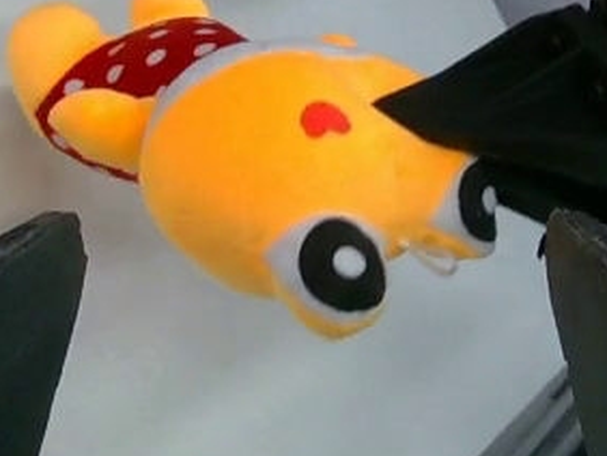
- What is the depth value of pixel (117,323) (cm)?
- The depth of pixel (117,323) is 41.0 centimetres.
- Please tell me whether pixel (500,57) or pixel (22,276) is farther from the camera.
- Between pixel (500,57) and pixel (22,276), the greater distance from the camera belongs to pixel (500,57).
- Are the camera and pixel (603,175) separated by more than 40 centimetres?
- no
- What is the depth value of pixel (483,416) (cm)?
- The range from the camera to pixel (483,416) is 57.6 centimetres.
- What distance separates pixel (123,115) from the camera (cm)?
- The distance between the lens and pixel (123,115) is 29.6 centimetres.
- I'd like the distance from the camera to pixel (113,50). Answer in cm.
- Pixel (113,50) is at a depth of 33.1 centimetres.
- If you stretched a string from pixel (113,50) straight to pixel (22,276), how long would it be (cm)?
- The 3D distance between pixel (113,50) and pixel (22,276) comes to 22.4 centimetres.
